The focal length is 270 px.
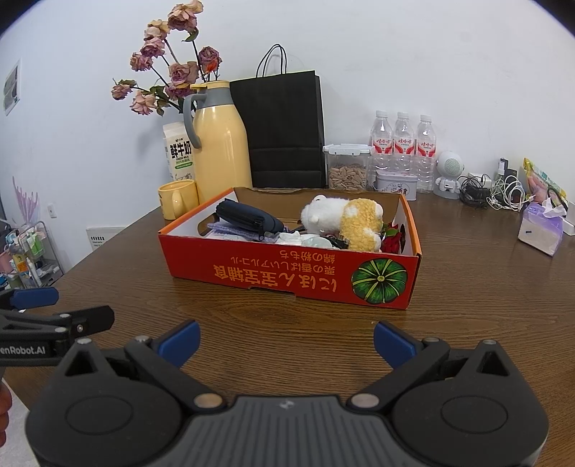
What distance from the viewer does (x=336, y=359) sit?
235 mm

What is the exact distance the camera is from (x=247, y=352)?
24.9 cm

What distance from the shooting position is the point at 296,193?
0.492 m

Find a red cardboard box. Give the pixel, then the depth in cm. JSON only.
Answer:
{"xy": [288, 273], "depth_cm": 30.2}

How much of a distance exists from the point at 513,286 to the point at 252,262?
1.238 ft

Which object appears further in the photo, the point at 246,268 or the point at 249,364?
the point at 246,268

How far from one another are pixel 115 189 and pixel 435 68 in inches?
50.89

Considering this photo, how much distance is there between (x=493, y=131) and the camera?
1.848 ft

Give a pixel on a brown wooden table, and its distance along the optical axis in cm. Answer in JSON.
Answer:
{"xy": [485, 287], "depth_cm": 29.8}

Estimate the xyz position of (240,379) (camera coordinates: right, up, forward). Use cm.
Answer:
(-4.3, -10.8, 22.1)

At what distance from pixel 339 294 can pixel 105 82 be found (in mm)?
1215

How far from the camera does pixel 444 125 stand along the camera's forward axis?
60.9 cm

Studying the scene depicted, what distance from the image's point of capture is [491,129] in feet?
1.850

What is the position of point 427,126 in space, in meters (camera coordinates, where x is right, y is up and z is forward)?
(0.387, 0.368, 0.603)

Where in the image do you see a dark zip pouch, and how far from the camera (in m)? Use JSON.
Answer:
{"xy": [248, 217], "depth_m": 0.342}

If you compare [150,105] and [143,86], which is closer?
[150,105]

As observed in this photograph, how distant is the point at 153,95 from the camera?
556mm

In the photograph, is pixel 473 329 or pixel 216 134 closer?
pixel 473 329

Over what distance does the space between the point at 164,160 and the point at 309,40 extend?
651mm

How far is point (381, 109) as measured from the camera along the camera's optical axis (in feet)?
2.097
